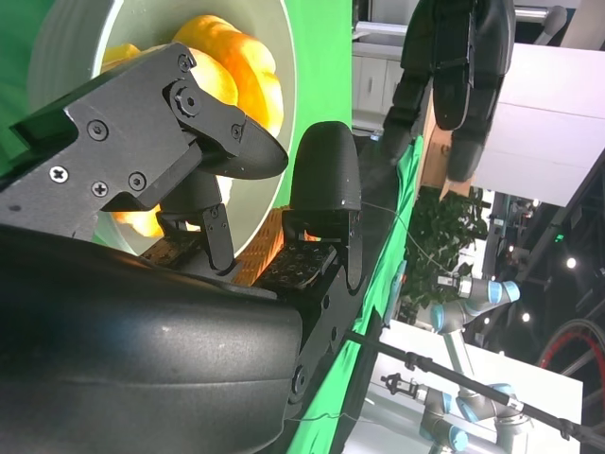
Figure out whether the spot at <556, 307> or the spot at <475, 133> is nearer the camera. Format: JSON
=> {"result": "spot at <475, 133>"}
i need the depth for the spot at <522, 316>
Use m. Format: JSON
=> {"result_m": 5.19}
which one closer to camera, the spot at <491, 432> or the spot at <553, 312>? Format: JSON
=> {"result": "spot at <491, 432>"}
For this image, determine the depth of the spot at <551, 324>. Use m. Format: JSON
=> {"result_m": 4.99}
